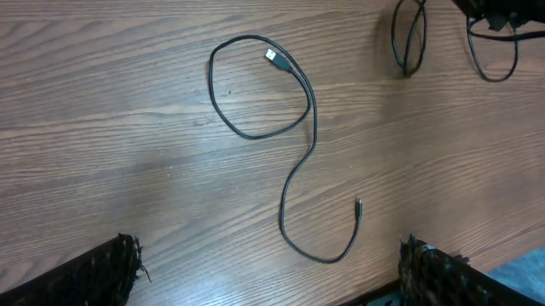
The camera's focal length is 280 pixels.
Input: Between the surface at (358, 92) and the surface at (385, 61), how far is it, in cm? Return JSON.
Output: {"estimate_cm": 8}
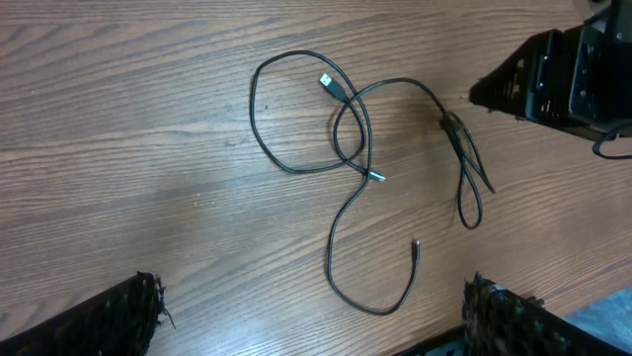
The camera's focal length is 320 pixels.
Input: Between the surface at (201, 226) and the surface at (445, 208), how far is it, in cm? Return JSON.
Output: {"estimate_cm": 35}
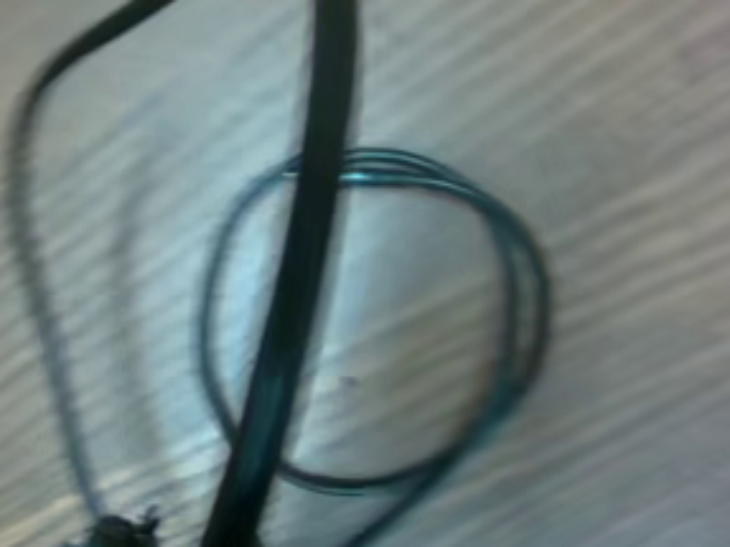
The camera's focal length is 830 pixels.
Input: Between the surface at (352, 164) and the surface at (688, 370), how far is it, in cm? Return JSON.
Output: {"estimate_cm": 14}
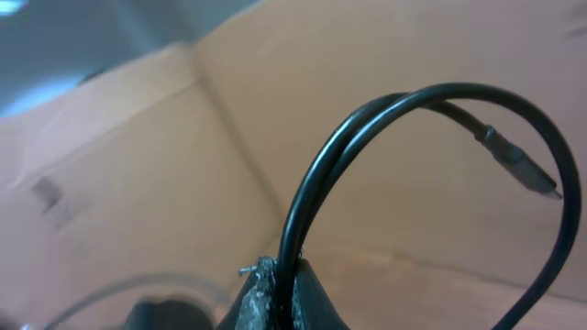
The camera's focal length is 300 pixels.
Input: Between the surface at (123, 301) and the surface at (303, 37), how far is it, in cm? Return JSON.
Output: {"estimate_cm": 85}
